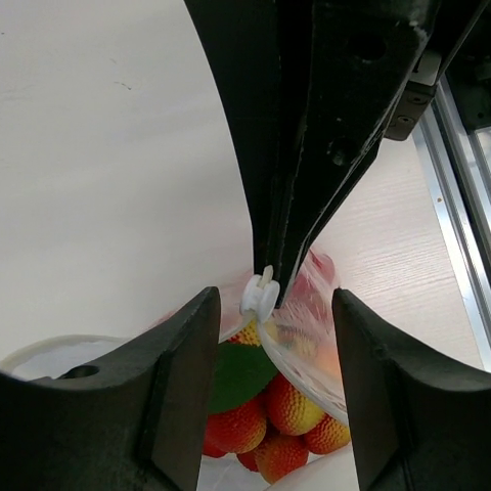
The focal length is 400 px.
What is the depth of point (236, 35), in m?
0.086
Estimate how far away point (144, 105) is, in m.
0.451
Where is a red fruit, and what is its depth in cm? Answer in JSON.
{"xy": [236, 430], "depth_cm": 22.8}
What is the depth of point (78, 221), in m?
0.431
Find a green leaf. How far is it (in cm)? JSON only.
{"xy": [243, 367], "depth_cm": 21.5}
